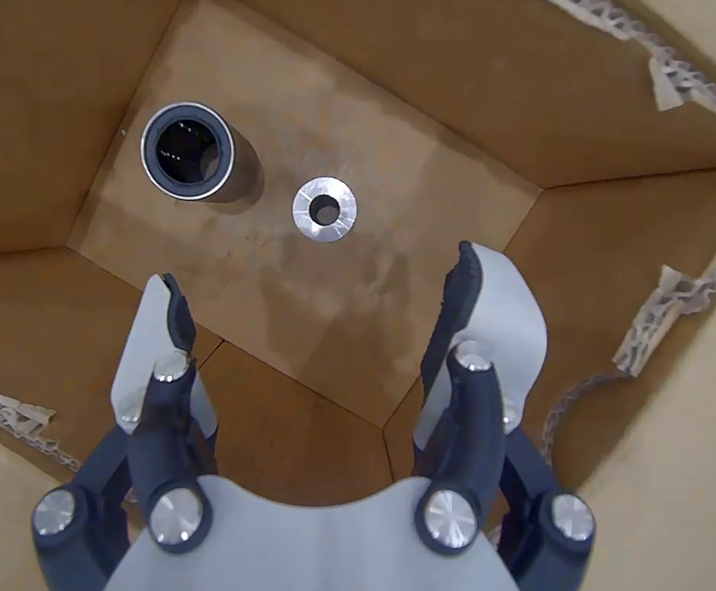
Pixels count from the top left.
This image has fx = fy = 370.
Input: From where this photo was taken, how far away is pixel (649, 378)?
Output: It's 13.2 centimetres away.
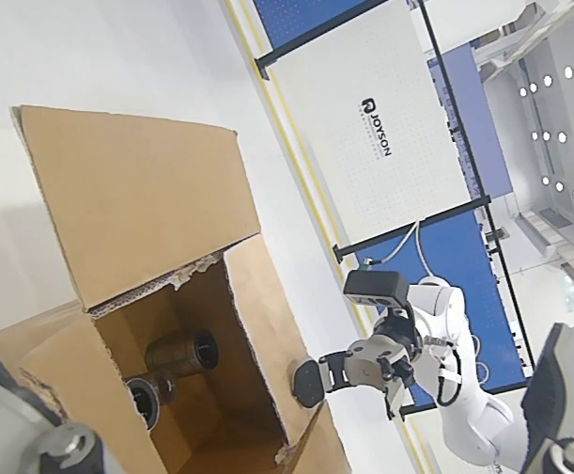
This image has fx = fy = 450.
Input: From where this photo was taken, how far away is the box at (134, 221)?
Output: It's 33.9 centimetres away.
